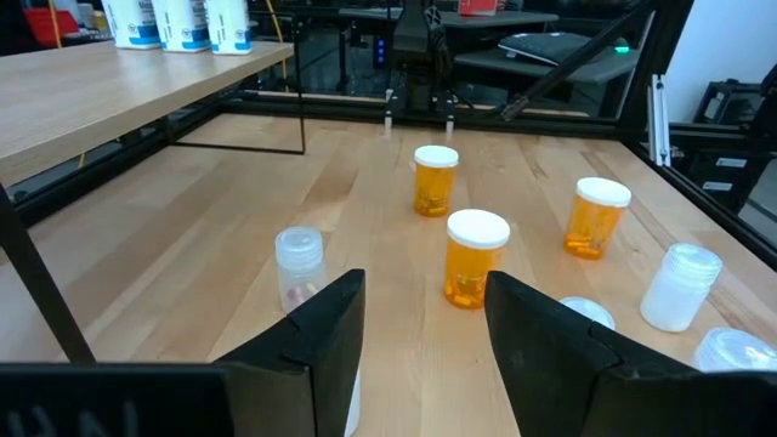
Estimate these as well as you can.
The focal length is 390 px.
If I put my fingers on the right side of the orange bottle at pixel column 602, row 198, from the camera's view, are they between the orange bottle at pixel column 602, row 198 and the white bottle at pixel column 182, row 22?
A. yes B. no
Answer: B. no
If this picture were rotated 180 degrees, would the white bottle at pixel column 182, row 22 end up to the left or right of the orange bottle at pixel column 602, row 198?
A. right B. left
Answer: A. right
